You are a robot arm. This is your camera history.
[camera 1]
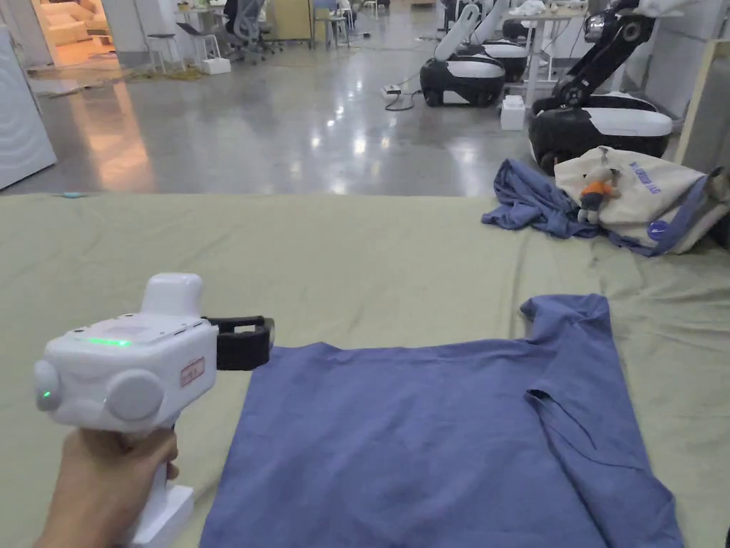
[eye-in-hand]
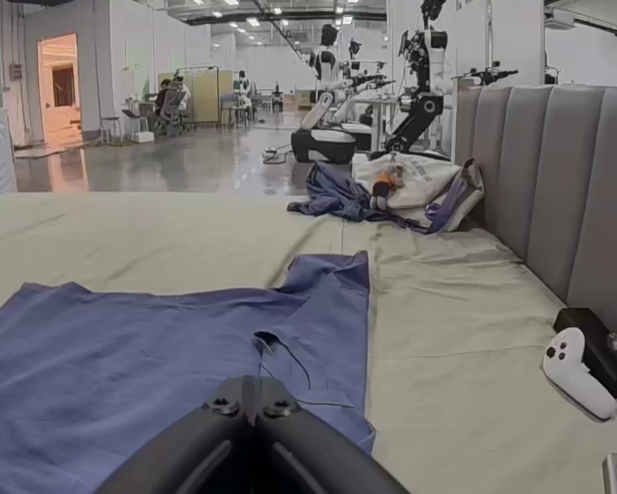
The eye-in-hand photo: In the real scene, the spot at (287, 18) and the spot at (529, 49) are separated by 5648 mm, point to point.
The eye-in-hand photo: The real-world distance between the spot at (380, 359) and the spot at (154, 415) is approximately 265 mm.
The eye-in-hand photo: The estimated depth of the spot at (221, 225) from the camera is 884 mm.
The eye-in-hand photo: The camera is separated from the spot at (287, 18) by 6535 mm.
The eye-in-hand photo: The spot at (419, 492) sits 278 mm from the camera.
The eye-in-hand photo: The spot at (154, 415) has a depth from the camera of 332 mm.
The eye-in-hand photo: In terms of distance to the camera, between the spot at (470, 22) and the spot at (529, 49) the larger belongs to the spot at (470, 22).
